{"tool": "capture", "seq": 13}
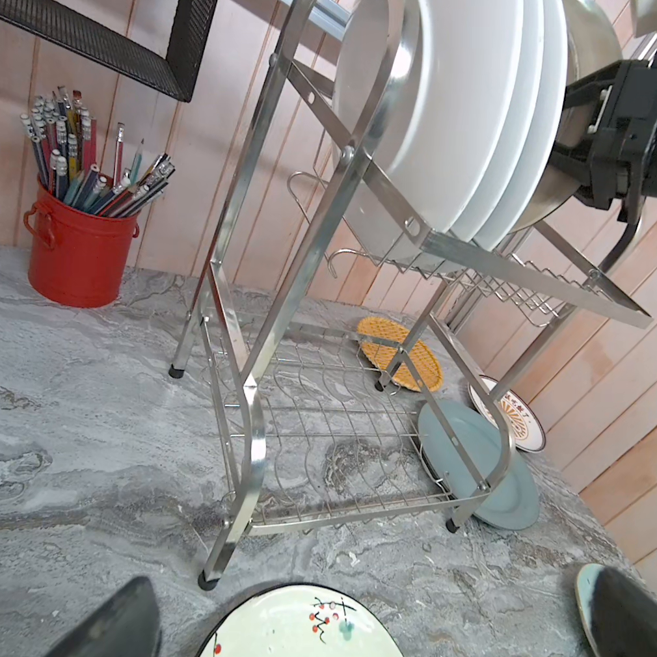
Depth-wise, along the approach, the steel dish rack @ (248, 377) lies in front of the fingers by twenty-two centimetres.
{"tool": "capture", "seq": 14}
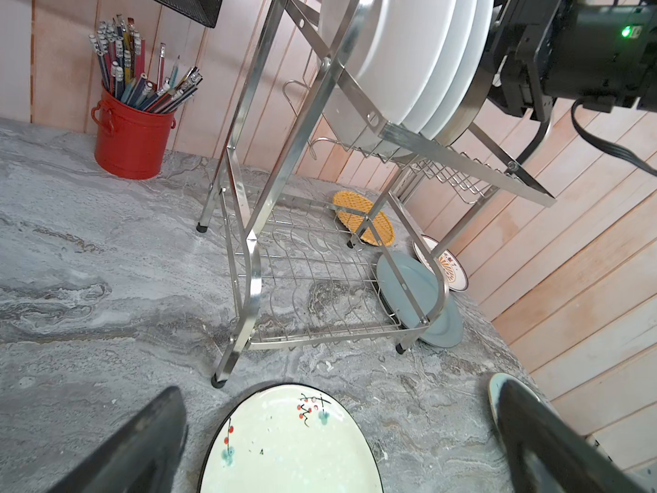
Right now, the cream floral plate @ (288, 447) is thirty-one centimetres from the gripper tips.
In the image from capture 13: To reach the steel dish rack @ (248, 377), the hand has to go left.
